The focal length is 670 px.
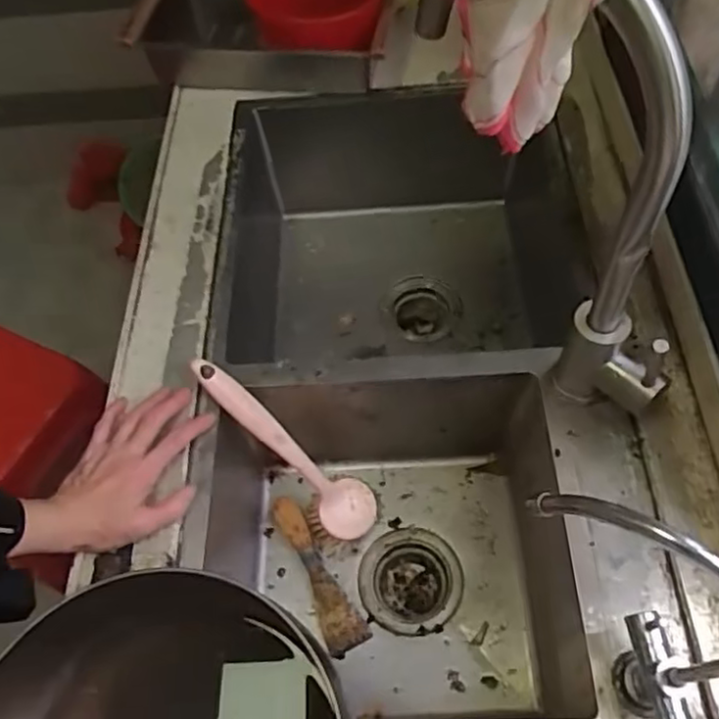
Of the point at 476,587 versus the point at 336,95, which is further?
the point at 336,95

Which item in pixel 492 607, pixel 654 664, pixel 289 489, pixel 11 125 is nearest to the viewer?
pixel 654 664

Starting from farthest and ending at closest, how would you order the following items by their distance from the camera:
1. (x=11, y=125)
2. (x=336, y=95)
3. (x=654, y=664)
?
(x=11, y=125)
(x=336, y=95)
(x=654, y=664)

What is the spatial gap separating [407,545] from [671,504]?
0.29 meters

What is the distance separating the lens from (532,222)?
977 millimetres

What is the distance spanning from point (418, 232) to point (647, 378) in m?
0.48

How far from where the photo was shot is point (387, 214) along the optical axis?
0.99 metres

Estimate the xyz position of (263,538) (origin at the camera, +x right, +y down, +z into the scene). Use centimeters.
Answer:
(-10.6, 19.8, 74.2)

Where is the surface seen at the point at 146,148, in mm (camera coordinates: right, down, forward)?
(-589, -584, 1848)

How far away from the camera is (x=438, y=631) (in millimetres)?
688

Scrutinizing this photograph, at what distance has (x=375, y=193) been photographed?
1.15m

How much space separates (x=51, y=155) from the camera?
1884 millimetres

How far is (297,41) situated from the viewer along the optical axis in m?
0.84

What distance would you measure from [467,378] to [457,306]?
317mm

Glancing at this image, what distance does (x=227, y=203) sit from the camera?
782 millimetres

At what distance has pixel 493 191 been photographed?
109.7 centimetres

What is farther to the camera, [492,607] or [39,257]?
[39,257]

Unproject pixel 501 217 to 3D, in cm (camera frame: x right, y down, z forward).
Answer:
(21.2, -21.2, 100.3)

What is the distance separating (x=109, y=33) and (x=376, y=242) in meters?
1.06

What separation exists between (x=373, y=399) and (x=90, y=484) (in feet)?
0.90

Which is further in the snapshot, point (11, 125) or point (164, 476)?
point (11, 125)

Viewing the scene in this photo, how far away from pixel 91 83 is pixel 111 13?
0.24 meters

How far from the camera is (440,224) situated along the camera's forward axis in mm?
975
